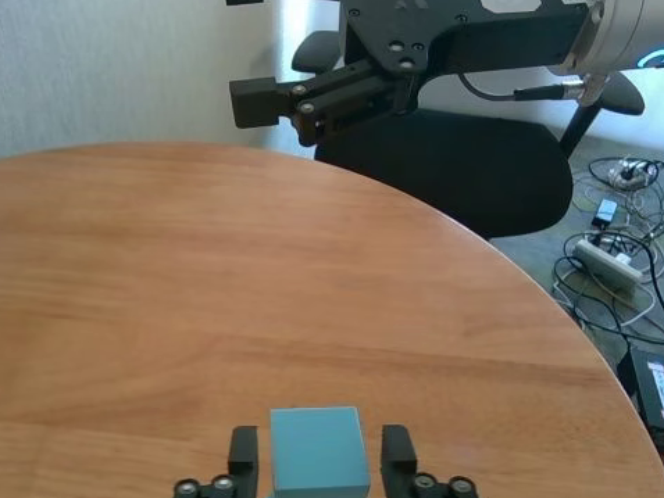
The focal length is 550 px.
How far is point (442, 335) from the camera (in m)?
0.338
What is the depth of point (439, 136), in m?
1.232
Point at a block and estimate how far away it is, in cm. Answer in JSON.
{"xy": [318, 457], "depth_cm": 16.7}
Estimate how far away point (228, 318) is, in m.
0.344
